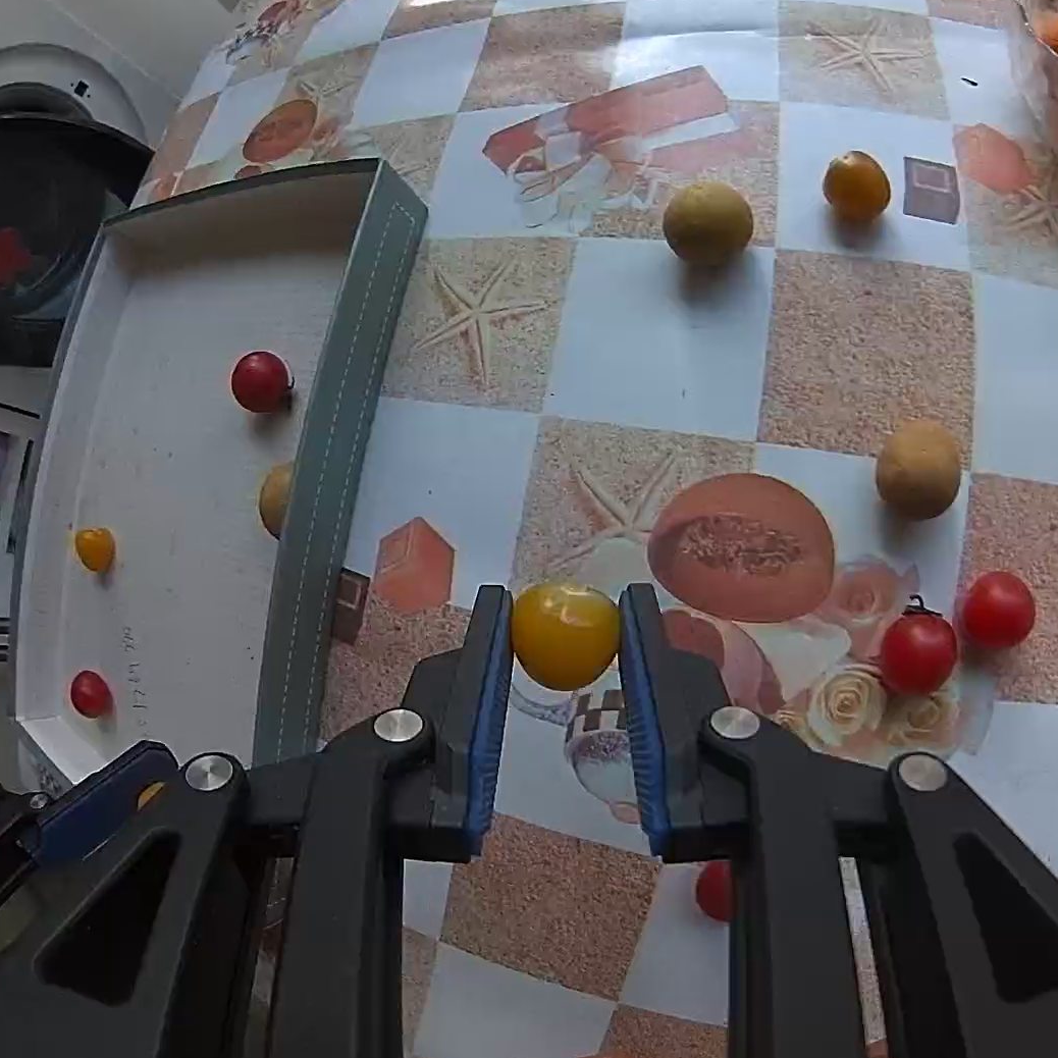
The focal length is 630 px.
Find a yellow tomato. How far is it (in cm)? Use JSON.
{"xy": [563, 628], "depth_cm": 10.9}
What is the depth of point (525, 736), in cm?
17.6
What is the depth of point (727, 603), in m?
0.17
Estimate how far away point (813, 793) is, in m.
0.06
